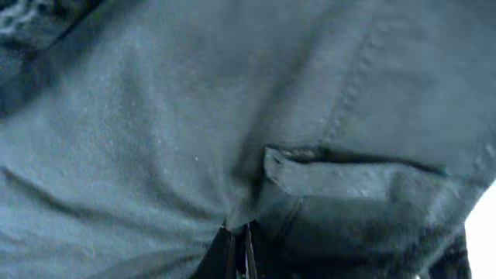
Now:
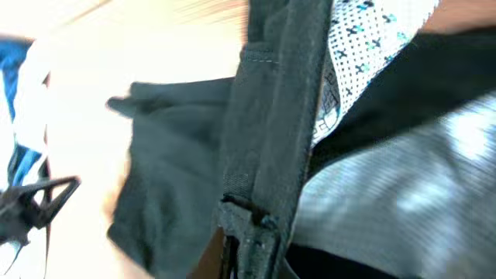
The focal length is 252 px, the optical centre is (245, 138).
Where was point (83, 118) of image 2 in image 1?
out of view
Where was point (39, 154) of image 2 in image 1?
out of view
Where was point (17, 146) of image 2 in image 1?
out of view
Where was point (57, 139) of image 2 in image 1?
out of view
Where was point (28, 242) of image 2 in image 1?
out of view
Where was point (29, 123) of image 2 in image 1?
out of view
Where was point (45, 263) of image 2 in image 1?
out of view
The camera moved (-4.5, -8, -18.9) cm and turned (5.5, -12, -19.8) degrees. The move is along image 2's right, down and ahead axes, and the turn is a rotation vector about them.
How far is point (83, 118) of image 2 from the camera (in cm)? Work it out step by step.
Same point in image 1: out of view, so can't triangulate
Depth by eye ≈ 48.5 cm
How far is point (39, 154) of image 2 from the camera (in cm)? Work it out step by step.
Same point in image 1: out of view, so can't triangulate
Depth by eye ≈ 56.3 cm
